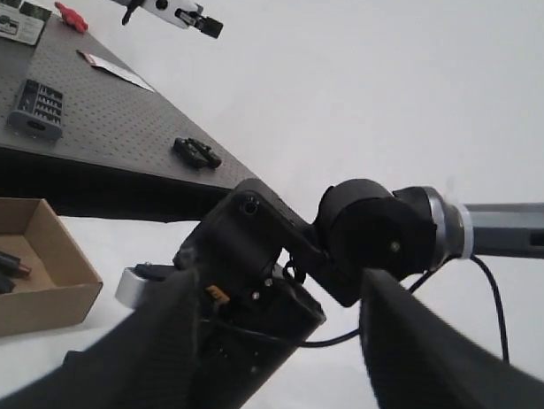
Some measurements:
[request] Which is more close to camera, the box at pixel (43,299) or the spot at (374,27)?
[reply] The box at pixel (43,299).
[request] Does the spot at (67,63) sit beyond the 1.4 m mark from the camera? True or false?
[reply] False.
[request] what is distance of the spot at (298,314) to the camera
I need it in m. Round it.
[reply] About 0.26 m.
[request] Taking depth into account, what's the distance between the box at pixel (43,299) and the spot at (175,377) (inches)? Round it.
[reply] About 13 in.
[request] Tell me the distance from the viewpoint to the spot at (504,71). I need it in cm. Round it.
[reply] About 75 cm.
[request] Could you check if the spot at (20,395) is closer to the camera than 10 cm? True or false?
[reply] True.
